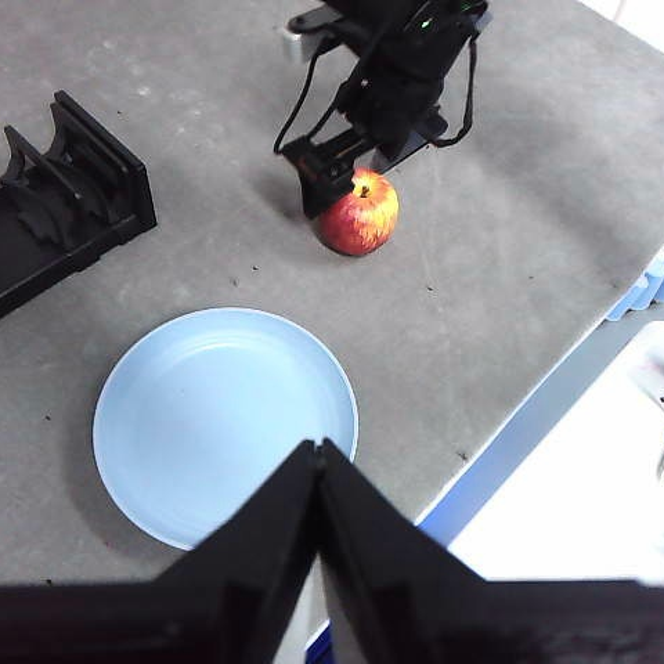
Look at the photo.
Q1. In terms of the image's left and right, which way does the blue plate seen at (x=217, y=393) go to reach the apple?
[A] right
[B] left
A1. A

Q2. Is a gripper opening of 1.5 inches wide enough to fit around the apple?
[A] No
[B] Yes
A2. A

